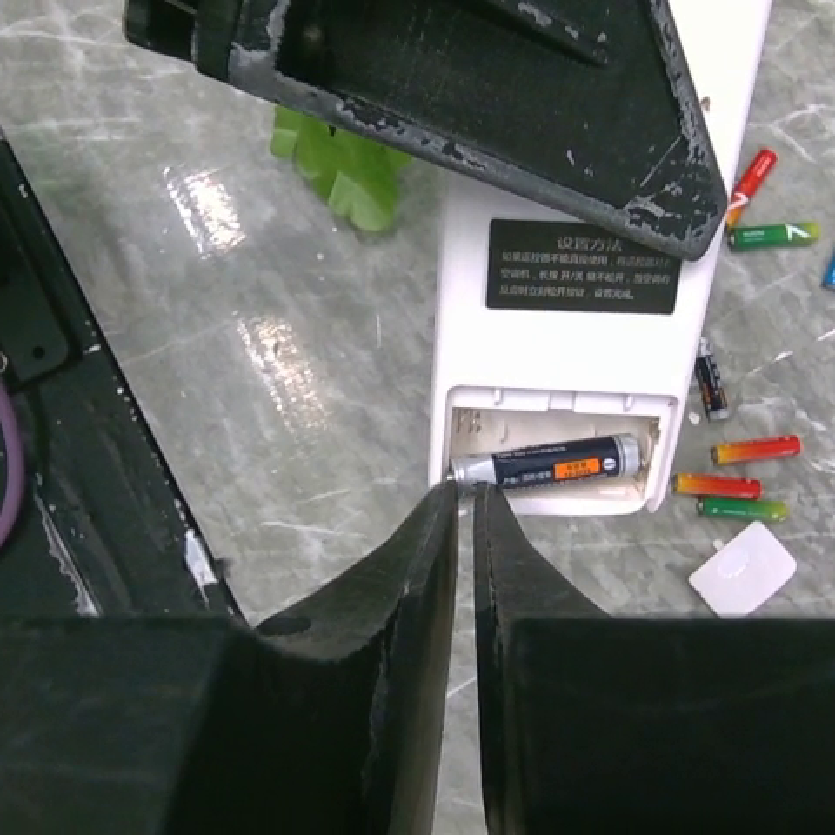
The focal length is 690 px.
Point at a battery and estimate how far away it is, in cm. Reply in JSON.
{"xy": [609, 456], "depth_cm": 15.1}
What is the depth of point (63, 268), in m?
0.346
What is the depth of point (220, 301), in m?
0.349
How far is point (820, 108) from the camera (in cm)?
35.1
